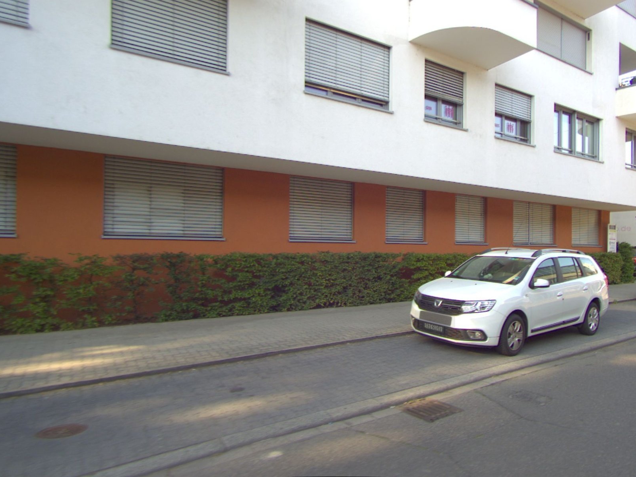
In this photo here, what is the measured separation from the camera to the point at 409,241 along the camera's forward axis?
1146cm

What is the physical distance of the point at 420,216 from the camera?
38.8 ft

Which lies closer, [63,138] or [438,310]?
[438,310]

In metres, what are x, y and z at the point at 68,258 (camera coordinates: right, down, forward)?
(-4.63, 0.37, 7.54)

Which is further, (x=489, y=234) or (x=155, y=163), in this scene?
(x=489, y=234)

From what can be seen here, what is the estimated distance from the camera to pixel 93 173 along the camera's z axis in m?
7.74

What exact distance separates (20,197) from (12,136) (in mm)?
1036

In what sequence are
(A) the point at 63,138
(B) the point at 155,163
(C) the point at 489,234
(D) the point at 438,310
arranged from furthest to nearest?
(C) the point at 489,234
(B) the point at 155,163
(A) the point at 63,138
(D) the point at 438,310

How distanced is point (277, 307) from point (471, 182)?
246 inches

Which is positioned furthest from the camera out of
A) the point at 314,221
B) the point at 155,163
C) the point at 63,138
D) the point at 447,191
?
the point at 447,191

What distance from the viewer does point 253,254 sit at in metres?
8.49

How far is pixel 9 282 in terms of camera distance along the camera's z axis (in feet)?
23.4

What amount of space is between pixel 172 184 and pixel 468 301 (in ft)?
20.9

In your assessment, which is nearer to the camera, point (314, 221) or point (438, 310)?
point (438, 310)

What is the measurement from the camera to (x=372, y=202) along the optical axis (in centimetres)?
1087

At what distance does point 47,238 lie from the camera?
7406 mm

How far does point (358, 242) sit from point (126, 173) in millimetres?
5723

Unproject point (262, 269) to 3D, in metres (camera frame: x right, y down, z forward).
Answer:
(-1.18, 0.65, 8.59)

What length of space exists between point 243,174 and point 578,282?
7.17 m

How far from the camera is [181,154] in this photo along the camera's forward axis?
7.77 metres

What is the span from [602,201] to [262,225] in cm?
1362

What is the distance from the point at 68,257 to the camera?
24.7ft

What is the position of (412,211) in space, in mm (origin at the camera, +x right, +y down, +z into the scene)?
(2883, -782, 11751)
